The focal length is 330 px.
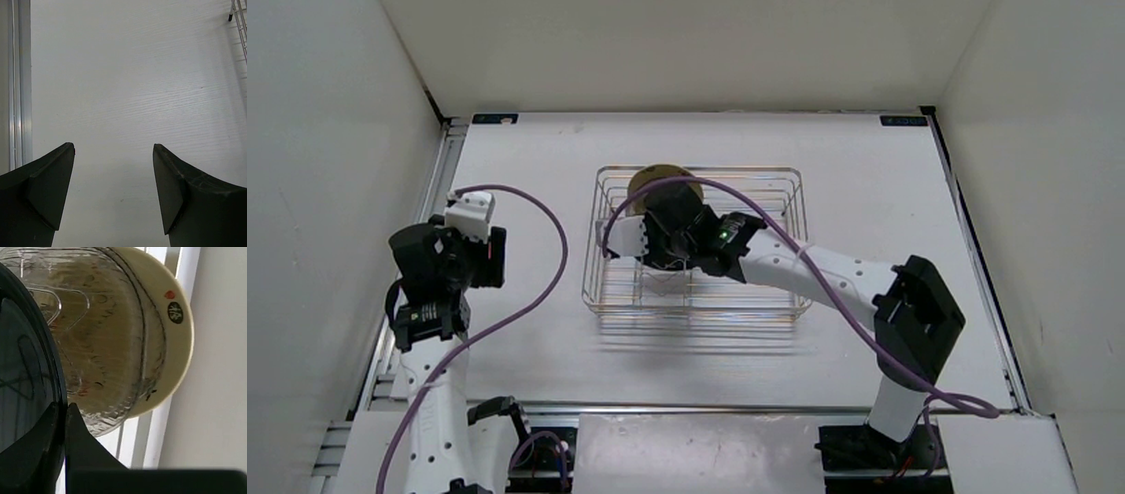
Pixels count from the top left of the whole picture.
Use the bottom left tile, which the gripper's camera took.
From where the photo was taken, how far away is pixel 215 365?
0.563 m

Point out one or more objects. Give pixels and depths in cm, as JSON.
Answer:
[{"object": "translucent plate", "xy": [94, 336], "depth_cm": 26.6}, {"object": "tan-yellow plate", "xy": [175, 336], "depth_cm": 26.6}]

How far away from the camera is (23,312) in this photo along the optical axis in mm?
147

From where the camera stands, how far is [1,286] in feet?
0.488

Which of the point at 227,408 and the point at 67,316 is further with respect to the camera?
the point at 227,408

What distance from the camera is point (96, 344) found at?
0.881 feet

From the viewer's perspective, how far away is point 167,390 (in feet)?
0.896

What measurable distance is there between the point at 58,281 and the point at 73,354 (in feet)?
0.203

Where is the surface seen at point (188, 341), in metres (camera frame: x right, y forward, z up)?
(0.049, 0.259, 0.023)

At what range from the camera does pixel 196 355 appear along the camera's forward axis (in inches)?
22.90

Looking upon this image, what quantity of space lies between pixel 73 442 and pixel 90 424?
18.9 cm

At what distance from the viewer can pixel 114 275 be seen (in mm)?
247

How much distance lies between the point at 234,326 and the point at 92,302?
34.0 centimetres

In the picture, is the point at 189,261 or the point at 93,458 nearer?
the point at 93,458

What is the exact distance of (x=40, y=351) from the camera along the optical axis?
0.484ft

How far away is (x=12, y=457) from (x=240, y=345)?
50.1 cm

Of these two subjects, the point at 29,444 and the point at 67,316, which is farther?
the point at 67,316

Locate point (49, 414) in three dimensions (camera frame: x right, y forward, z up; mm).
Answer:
(-28, 121, -17)
